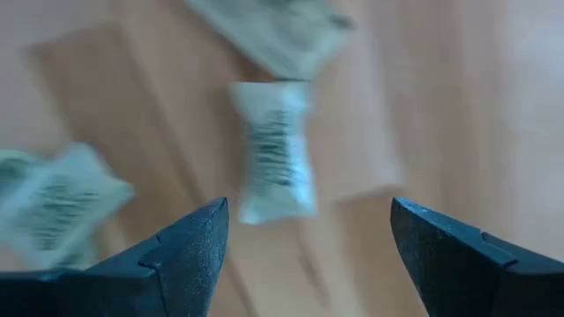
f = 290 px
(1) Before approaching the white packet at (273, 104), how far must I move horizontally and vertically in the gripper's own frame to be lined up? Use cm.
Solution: Shift 1.6 centimetres to the left and 3.5 centimetres up.
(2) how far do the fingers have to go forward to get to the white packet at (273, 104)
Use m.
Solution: 0.025 metres forward.
